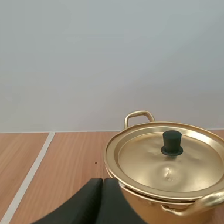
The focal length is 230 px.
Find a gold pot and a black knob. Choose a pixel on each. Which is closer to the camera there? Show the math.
Gold pot: pixel (168, 213), depth ≈ 23.6 cm
Black knob: pixel (172, 142), depth ≈ 27.9 cm
Comparison: 23.6 < 27.9
Closer to the camera: gold pot
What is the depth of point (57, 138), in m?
0.48
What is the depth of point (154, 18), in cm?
39.8
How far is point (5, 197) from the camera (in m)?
0.33
